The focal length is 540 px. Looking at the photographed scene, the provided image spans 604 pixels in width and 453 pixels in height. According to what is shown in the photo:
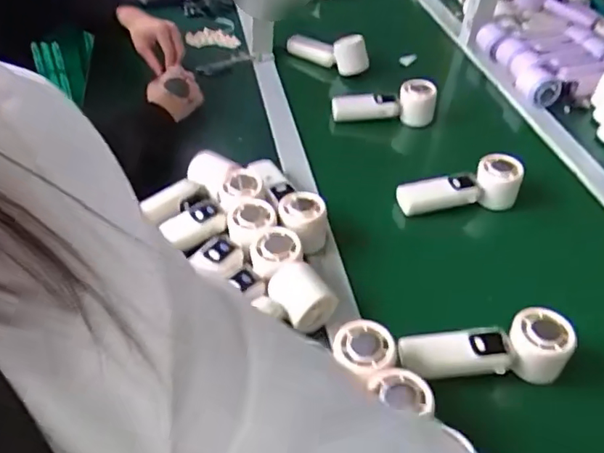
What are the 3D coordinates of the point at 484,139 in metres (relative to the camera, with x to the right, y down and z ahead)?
(0.347, -0.167, 1.046)

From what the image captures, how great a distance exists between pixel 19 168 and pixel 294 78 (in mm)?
1036

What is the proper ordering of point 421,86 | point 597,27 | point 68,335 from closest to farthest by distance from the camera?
1. point 68,335
2. point 421,86
3. point 597,27

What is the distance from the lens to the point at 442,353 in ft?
1.794

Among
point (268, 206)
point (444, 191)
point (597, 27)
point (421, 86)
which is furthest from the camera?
point (597, 27)

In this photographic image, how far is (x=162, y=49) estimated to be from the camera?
0.912 meters

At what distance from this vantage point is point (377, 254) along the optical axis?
760 millimetres

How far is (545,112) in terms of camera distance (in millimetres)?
961

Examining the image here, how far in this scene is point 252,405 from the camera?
0.231m

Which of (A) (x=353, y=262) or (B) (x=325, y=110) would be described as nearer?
(A) (x=353, y=262)

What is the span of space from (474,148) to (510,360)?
598mm

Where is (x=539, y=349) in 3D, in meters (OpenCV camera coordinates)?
(0.230, 0.119, 0.534)

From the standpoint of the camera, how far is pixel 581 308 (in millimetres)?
722

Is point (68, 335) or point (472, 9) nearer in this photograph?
point (68, 335)

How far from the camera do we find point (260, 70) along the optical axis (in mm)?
1079

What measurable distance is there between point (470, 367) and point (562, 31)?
2.774ft

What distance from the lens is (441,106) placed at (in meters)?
1.166

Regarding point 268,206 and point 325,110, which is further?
point 325,110

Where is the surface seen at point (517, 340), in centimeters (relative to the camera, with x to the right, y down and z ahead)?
(21.5, 11.4, 55.0)

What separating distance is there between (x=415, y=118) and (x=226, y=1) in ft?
1.848

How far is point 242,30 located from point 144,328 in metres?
1.089

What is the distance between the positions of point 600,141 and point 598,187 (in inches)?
5.81

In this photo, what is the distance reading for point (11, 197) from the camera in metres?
0.151
